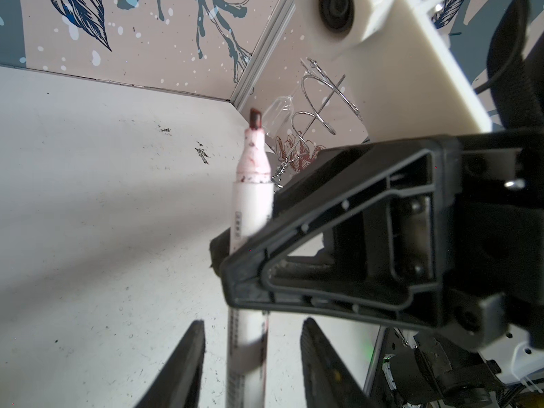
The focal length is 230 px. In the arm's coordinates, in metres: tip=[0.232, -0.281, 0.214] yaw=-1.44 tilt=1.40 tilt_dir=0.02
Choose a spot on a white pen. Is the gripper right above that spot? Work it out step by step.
White pen: pixel (252, 208)
Spot straight below the gripper: (250, 330)
Gap right in the image ≈ -0.021 m
Gap up in the image ≈ 0.020 m
Image right, in the arm's axes = (cos(yaw), sin(yaw)) = (cos(-1.44), sin(-1.44)) = (0.130, -0.991)
Image up, in the arm's axes = (-sin(yaw), cos(yaw)) = (0.991, 0.130)
Move = gap right * image right + gap up * image up = -0.021 * (0.130, -0.991) + 0.020 * (0.991, 0.130) = (0.017, 0.023) m
Goal = tip + move = (0.232, -0.281) + (0.017, 0.023) = (0.249, -0.258) m
Length of the move = sqrt(0.017^2 + 0.023^2) = 0.029 m
Lined up (within 0.02 m)? 0.029 >= 0.02, so no
